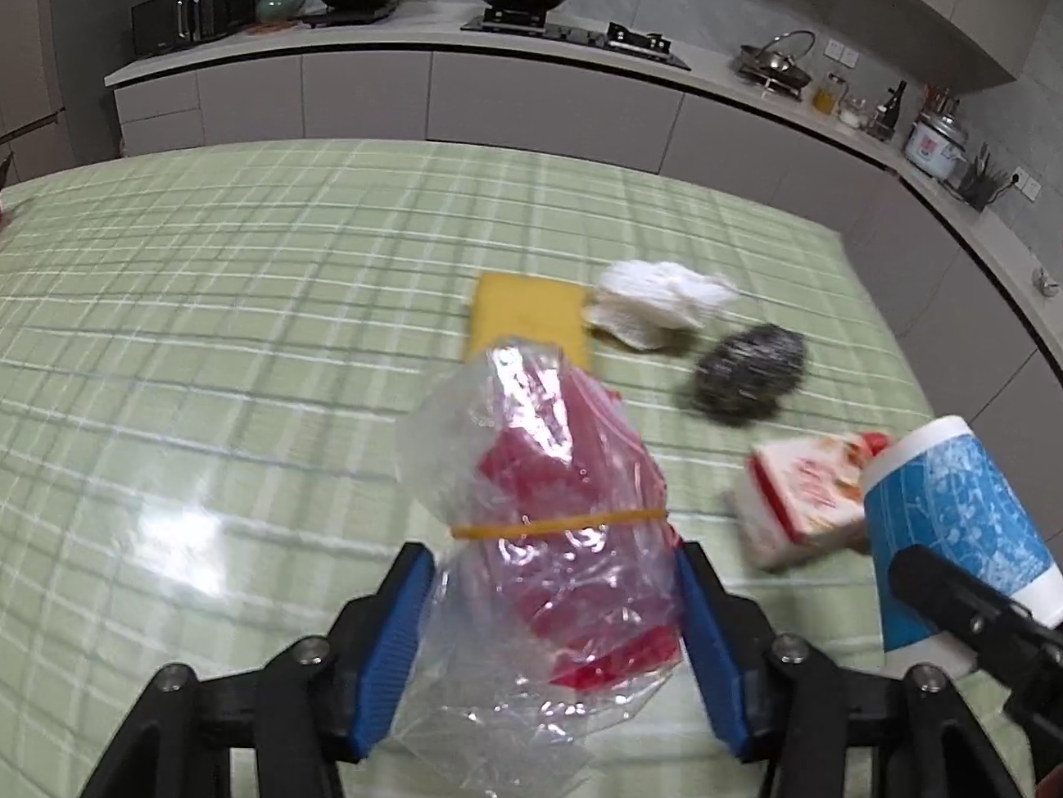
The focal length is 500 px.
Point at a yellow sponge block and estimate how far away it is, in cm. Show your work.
Position in the image: (510, 304)
Edges: (470, 313), (585, 327)
Size in the image = √((585 - 470)² + (327 - 313)²) = 116 px
Physical size ≈ 6.1 cm
Depth = focal length × physical size / size in the image = 500 × 6.1 / 116 = 26.3 cm
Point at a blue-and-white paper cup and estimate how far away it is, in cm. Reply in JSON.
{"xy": [933, 489], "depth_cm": 12.3}
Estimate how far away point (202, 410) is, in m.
0.216
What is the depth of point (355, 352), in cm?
25.6
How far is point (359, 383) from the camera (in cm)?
24.4
